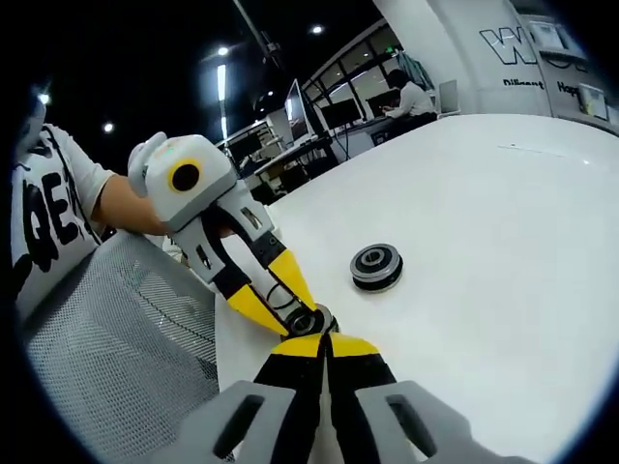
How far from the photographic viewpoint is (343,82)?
10.995ft

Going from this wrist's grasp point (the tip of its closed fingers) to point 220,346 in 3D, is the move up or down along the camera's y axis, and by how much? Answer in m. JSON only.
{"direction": "down", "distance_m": 0.051}

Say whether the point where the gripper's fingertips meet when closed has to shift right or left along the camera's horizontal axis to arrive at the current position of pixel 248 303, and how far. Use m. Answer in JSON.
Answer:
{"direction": "left", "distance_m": 0.054}

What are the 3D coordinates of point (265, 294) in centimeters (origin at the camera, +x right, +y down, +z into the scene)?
(-6.1, 6.4, 22.0)

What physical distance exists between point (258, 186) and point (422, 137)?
334.8 centimetres

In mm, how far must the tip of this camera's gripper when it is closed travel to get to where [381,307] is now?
45

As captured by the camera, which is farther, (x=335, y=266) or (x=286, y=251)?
(x=335, y=266)

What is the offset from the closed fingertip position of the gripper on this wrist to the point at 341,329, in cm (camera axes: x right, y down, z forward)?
(1.2, 0.5, 1.4)

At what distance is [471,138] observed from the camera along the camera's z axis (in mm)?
356

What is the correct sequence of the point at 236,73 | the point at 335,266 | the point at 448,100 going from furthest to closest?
the point at 236,73
the point at 448,100
the point at 335,266

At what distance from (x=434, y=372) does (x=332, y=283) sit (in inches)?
4.83

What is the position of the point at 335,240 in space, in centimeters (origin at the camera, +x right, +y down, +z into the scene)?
(1.9, 0.3, 25.3)

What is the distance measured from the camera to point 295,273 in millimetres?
148

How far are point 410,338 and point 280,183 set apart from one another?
388.1 cm

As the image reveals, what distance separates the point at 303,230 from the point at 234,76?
3740 mm

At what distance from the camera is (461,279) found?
121 millimetres

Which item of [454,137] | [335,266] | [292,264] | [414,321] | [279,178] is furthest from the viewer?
[279,178]

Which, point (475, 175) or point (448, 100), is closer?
point (475, 175)

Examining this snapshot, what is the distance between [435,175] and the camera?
0.276 meters

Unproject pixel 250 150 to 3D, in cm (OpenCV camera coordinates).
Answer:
(-118.8, -149.4, 313.4)

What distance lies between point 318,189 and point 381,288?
1.199ft

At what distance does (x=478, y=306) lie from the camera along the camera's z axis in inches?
3.81

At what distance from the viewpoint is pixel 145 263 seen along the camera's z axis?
206 millimetres

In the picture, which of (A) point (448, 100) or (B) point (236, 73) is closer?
(A) point (448, 100)

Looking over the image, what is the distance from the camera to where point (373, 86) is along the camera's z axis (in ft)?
9.602

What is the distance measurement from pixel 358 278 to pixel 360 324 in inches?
1.43

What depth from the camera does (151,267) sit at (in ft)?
0.697
